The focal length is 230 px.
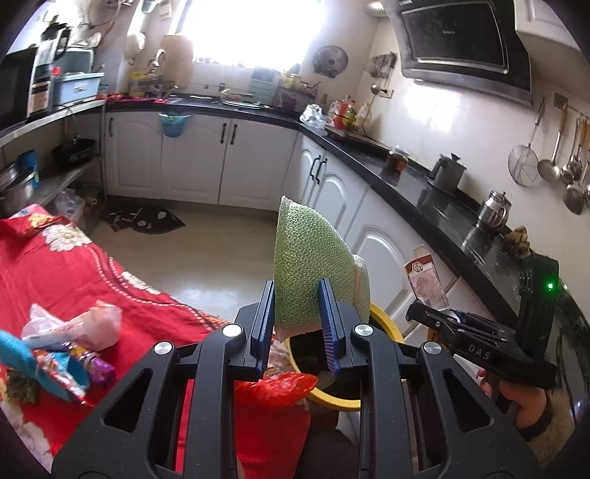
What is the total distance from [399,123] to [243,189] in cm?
113.4

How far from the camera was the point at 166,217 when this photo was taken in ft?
4.41

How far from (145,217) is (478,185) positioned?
1.88m

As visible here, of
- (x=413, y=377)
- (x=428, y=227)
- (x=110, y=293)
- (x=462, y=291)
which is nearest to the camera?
(x=413, y=377)

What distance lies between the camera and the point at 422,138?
3.519 ft

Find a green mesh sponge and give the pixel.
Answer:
(310, 273)

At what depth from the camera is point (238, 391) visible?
0.20m

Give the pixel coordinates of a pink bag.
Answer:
[89,324]

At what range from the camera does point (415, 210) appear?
44.9 centimetres

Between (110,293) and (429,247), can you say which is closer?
(110,293)

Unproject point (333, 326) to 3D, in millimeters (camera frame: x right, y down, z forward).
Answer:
(15, 36, 83)

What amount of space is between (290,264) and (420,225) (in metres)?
0.42

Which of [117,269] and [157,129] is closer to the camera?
[117,269]

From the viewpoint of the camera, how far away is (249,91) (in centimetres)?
151.2

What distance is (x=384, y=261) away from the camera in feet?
1.90

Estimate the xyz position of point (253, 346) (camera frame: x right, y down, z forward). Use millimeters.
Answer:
(-15, 40, 74)

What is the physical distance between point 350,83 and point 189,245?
5.997 feet

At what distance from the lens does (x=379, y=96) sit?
1424mm

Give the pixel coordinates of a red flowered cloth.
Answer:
(55, 273)

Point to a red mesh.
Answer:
(280, 391)

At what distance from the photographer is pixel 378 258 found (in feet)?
1.98
